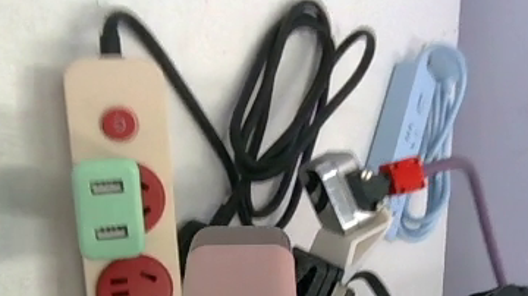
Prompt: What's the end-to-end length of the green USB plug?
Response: close to 3.9 cm

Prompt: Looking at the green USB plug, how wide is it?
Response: About 2.4 cm.

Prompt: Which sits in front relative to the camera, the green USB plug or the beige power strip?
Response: Closer: the green USB plug

